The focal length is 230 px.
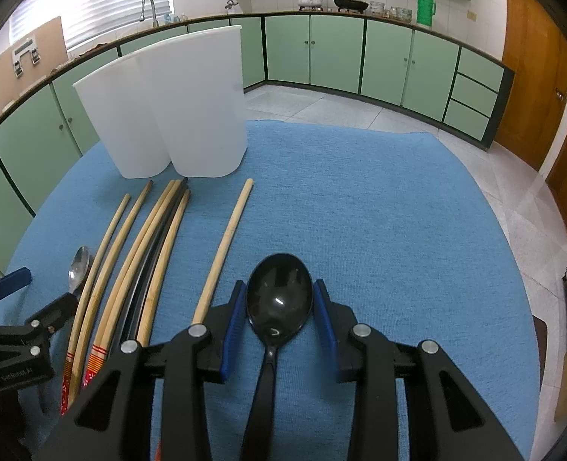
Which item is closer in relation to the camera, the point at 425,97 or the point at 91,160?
the point at 91,160

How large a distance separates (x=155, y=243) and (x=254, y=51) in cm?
219.6

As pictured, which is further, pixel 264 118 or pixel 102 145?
pixel 264 118

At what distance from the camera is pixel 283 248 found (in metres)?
0.151

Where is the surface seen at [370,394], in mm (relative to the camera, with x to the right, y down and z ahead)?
(24, 44, 48)

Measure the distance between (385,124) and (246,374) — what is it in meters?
1.663

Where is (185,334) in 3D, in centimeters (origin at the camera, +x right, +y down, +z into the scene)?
(-3.5, 3.8, 7.2)

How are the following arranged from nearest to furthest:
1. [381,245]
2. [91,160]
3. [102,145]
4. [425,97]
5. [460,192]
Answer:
[381,245] → [460,192] → [91,160] → [102,145] → [425,97]

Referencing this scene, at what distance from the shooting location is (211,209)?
17.6 cm

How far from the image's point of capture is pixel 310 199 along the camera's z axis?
0.180m

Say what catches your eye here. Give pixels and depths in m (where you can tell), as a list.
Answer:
- black spoon [279, 297]: 0.111 m
- sink faucet [155, 20]

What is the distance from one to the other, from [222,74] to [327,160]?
12.7 centimetres

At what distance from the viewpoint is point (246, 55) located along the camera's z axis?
1.565 m

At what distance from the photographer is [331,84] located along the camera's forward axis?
169.3cm

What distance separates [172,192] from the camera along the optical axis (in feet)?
0.578

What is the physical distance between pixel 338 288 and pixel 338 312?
4.1 centimetres

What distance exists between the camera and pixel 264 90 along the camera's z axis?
183.3cm

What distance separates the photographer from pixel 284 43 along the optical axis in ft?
5.174
